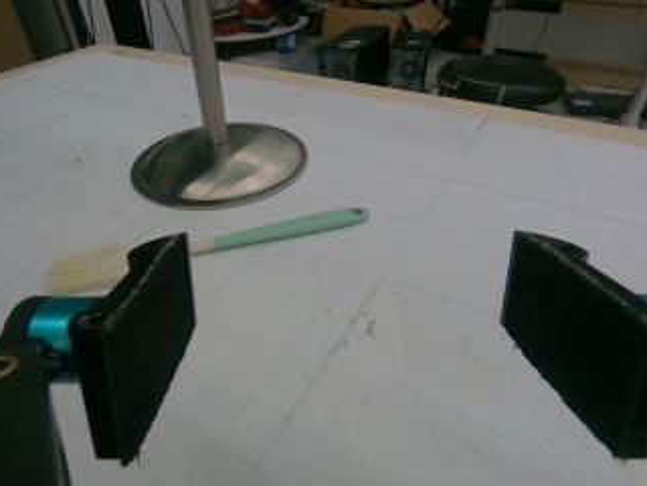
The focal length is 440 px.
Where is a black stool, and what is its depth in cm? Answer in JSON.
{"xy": [512, 82], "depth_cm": 105.6}
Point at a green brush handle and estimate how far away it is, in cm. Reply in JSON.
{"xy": [336, 217], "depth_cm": 30.2}
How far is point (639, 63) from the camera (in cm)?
158.1
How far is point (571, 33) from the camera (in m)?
1.662
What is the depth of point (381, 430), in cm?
18.5
